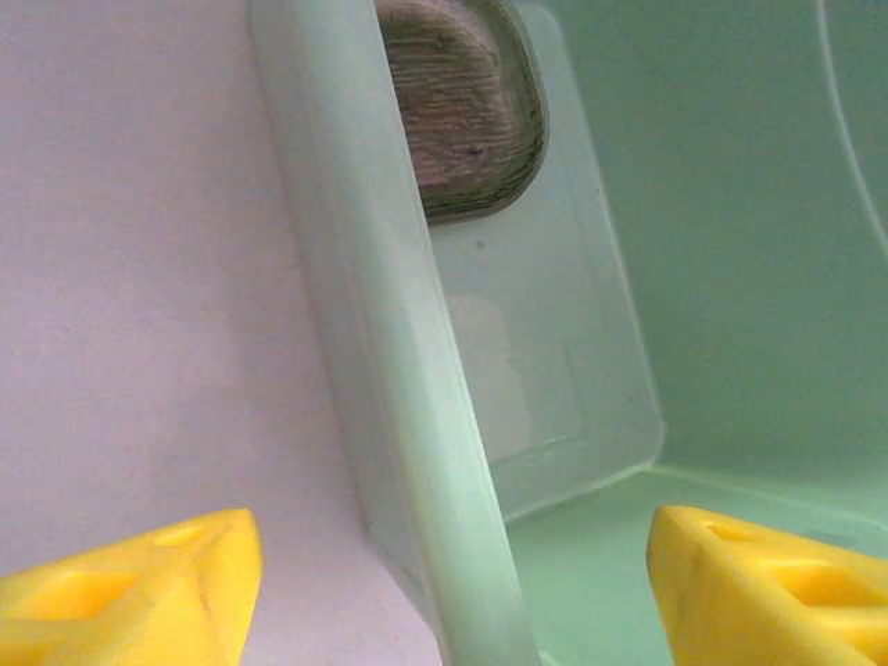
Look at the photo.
Checking alignment with the plastic bin at pixel (x=361, y=305): does the arm go left or right?
left
Say whether I should move up or down, in my camera's view, to point at the plastic bin at pixel (x=361, y=305).
up
In the direction the fingers point, how far is the plastic bin at pixel (x=361, y=305) ahead of the jaws? No need to be exact.
approx. 2 centimetres
